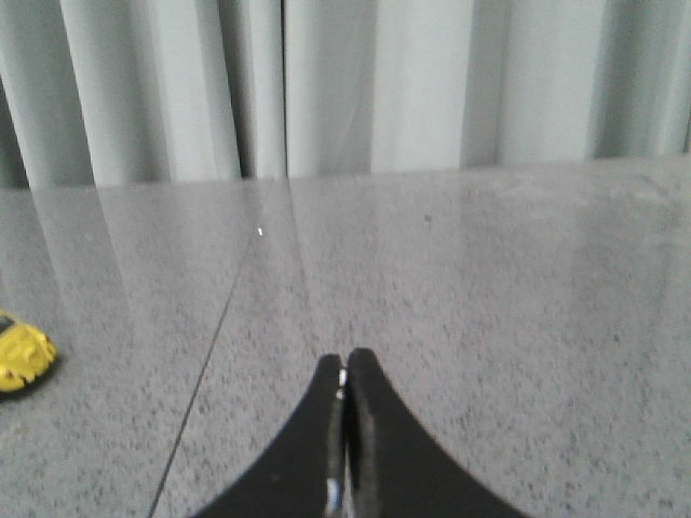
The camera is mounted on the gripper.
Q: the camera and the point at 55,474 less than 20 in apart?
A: yes
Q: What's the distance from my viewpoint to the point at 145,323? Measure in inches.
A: 13.9
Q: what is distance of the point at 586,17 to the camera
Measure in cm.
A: 61.5
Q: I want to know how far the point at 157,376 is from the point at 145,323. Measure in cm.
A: 6.7
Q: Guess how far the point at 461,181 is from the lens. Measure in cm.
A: 63.0
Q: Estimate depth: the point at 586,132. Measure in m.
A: 0.668
